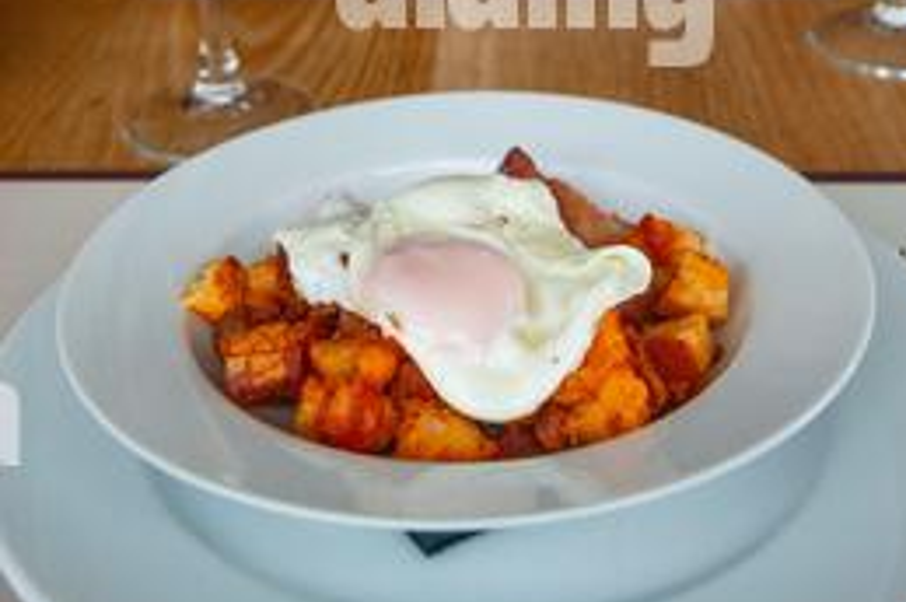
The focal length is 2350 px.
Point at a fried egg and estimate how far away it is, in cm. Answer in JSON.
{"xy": [470, 285], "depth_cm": 59.9}
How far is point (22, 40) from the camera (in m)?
0.891
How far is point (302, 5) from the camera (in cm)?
92.5
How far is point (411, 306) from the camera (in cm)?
59.5
